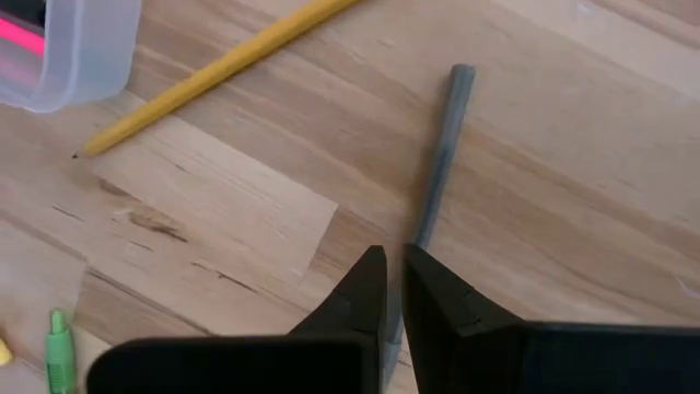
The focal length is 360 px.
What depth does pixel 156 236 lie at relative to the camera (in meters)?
0.17

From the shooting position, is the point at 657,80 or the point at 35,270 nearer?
the point at 657,80

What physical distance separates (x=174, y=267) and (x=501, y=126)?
15.5 cm

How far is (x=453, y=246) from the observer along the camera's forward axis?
13.8 centimetres

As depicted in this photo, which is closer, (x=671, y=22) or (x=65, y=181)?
(x=671, y=22)

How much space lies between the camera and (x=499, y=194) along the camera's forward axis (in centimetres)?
12.9

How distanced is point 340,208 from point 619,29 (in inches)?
4.37

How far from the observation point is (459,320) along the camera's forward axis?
61 millimetres

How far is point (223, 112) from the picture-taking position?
143mm

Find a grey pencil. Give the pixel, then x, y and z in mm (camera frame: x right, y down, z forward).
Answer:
[436,176], at (29, -8, 131)

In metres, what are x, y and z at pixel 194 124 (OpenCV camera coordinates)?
(-0.068, -0.031, 0.147)

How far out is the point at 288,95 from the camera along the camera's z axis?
137 millimetres

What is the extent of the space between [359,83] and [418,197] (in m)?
0.05

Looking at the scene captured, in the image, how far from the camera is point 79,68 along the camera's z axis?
0.385 feet

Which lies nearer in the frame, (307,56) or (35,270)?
(307,56)

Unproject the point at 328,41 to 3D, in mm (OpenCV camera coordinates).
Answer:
(-11, -57, 129)

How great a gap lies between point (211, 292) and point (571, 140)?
0.16m

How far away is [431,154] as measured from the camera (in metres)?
0.13
